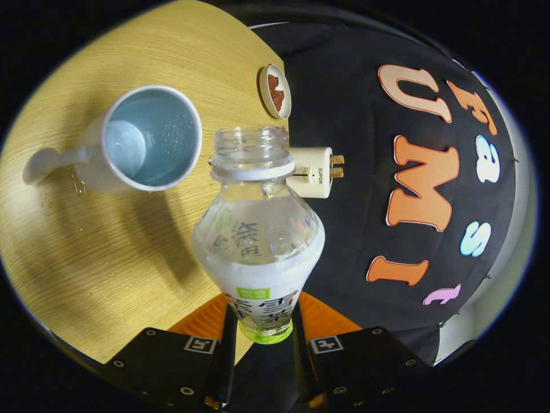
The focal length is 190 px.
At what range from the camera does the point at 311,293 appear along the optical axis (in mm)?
773

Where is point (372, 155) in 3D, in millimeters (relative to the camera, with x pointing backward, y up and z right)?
(-558, 202, 331)

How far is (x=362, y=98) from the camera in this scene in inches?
20.04

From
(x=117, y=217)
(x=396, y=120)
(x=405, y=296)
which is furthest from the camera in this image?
(x=405, y=296)

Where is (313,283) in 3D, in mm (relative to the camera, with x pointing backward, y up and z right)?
(-755, -385, 172)

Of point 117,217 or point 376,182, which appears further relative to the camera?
point 376,182

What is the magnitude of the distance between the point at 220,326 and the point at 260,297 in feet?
0.143

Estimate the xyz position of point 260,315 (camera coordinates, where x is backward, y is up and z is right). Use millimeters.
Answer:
(-86, -68, -7)

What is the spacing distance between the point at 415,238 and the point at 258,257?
29.18 inches

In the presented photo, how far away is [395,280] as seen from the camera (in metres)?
0.620

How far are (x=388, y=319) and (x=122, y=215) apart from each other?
113.6cm

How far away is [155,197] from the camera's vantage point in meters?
0.194

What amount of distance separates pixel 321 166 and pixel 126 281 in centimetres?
40.8

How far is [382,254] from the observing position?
0.619m

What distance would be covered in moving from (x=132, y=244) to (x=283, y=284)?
0.188 metres

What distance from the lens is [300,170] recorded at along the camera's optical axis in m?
0.380

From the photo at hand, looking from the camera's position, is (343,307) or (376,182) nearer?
(376,182)

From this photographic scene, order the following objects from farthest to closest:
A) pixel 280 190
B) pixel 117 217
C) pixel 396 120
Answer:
pixel 396 120 → pixel 117 217 → pixel 280 190

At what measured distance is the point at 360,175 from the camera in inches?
23.24

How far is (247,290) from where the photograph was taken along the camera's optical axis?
0.067 m

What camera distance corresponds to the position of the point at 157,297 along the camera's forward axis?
0.621 feet

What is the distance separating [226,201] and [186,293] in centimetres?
26.9

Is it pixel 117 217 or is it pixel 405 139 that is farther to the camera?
pixel 405 139
